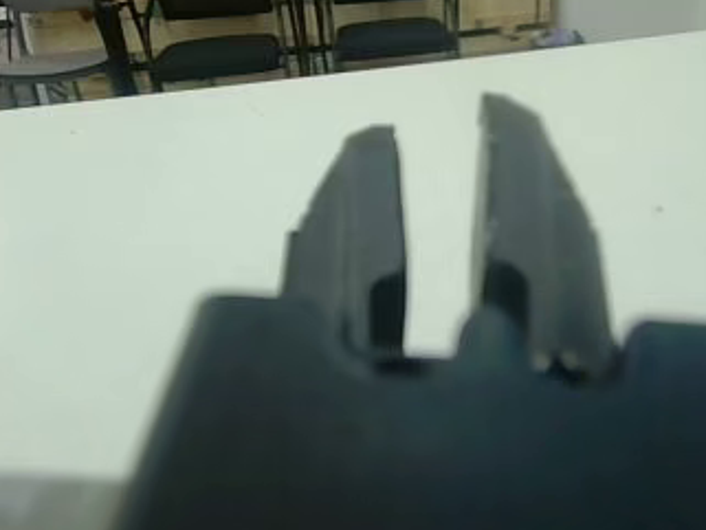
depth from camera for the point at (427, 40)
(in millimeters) 2273 mm
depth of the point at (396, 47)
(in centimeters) 227.8 cm
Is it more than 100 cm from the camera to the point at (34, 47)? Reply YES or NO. YES
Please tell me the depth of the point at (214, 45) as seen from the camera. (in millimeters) 2445 mm
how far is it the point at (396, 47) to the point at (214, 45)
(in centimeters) 69.6 cm
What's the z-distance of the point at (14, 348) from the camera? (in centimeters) 32.3 cm
